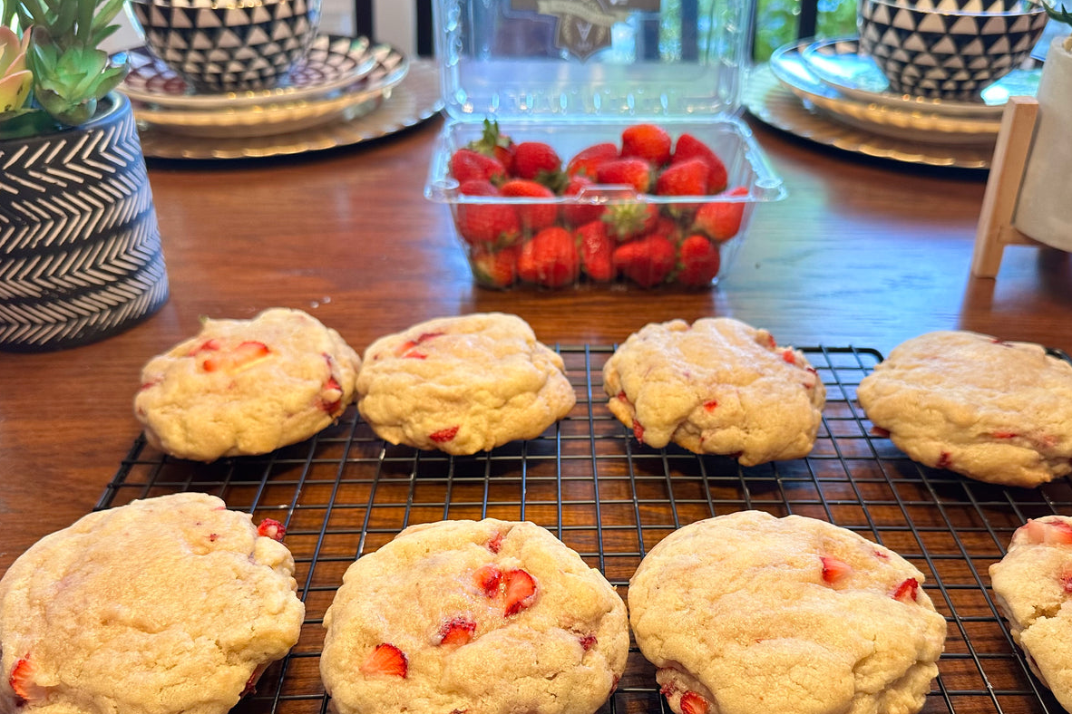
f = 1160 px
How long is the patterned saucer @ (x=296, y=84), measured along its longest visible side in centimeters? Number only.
20.5
